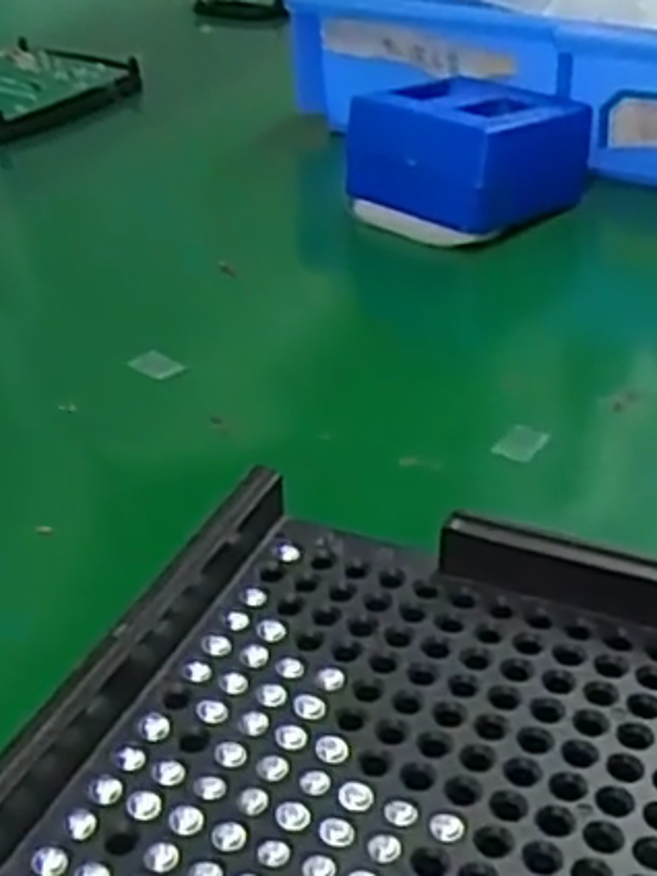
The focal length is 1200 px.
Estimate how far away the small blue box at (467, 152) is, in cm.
34.4
